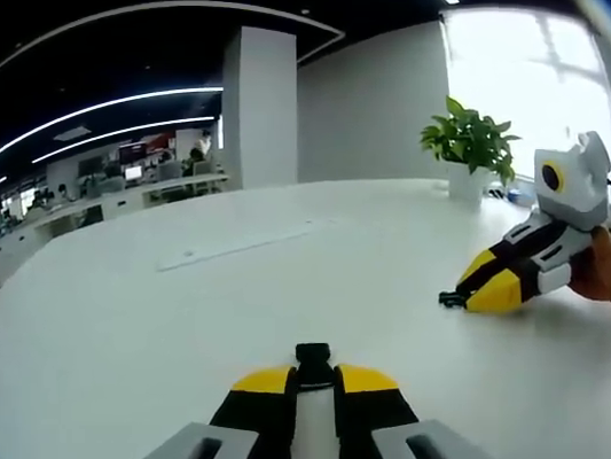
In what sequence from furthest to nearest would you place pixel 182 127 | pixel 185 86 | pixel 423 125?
pixel 182 127, pixel 185 86, pixel 423 125

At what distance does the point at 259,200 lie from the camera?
0.649 meters

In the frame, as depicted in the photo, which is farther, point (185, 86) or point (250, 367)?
point (185, 86)

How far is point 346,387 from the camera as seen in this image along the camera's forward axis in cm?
7.7

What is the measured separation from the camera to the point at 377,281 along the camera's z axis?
21.9 centimetres

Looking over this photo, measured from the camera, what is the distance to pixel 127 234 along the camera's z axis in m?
0.418

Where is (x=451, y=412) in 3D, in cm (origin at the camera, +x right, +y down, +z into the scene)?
(7.6, 9.1, 8.1)

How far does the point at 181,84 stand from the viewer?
333.2 centimetres

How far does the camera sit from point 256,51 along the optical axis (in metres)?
2.023

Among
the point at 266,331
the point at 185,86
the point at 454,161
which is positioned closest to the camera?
the point at 266,331

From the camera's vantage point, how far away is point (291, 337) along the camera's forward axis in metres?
0.151

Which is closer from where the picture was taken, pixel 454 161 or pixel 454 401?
pixel 454 401

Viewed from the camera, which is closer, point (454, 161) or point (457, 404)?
point (457, 404)

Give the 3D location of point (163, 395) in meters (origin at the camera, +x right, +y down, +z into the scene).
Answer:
(-0.082, 0.091, 0.096)

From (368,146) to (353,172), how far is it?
39.4 centimetres

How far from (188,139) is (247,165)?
141.72 inches

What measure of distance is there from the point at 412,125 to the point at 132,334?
2555 mm

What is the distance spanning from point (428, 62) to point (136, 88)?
424.8cm

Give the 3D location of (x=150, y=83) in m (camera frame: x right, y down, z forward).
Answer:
(-2.545, -2.519, 2.893)

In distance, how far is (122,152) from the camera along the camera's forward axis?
11.139 ft

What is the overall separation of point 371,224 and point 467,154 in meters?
0.497

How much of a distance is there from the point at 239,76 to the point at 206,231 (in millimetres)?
2365

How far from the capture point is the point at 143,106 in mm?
3763
